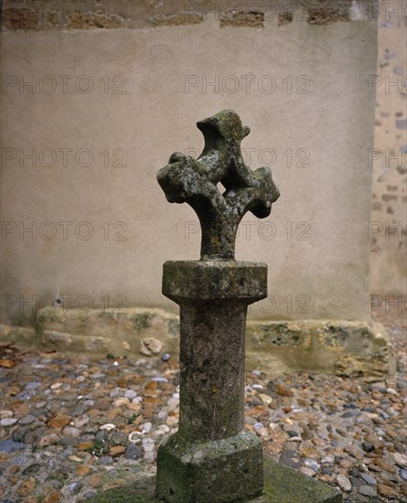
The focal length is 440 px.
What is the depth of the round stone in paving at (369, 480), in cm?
244.7
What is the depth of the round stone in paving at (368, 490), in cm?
234.8
